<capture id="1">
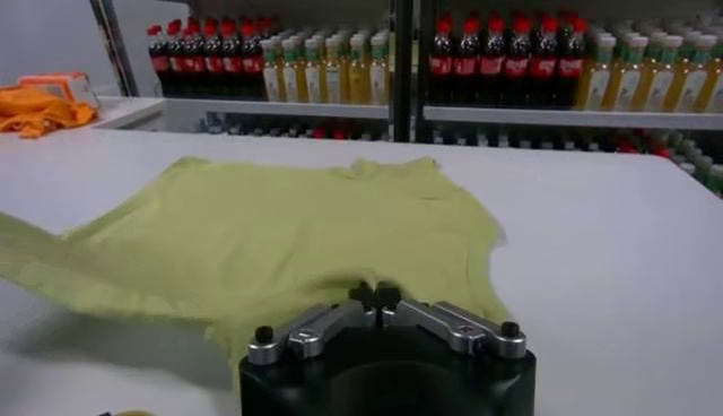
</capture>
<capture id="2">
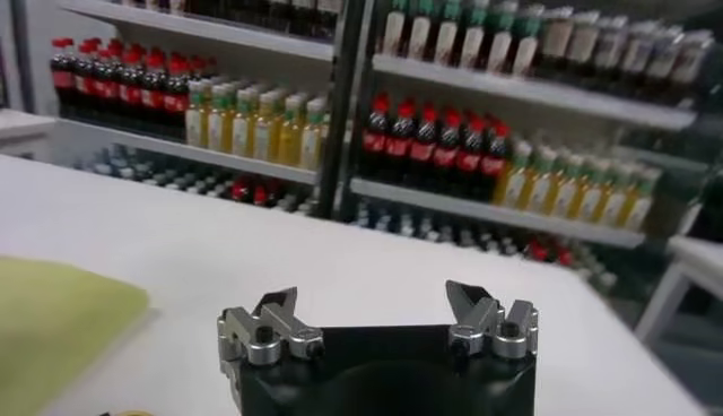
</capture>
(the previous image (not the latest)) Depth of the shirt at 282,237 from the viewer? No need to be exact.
approx. 0.46 m
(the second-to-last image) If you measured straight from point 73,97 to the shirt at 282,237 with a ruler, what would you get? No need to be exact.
approx. 0.91 m
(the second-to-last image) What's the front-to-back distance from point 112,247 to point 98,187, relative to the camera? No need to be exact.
approx. 0.16 m
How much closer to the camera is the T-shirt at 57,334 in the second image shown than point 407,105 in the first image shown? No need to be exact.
0.76 m
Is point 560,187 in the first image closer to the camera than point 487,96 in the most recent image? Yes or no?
yes
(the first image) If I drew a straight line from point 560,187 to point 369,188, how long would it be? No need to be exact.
approx. 0.28 m
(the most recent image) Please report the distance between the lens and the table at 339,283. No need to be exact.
approx. 0.48 m
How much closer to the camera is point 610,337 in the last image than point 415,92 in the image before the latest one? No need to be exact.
0.59 m
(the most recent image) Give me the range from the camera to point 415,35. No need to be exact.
approx. 1.02 m
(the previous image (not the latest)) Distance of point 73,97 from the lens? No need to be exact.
approx. 0.98 m
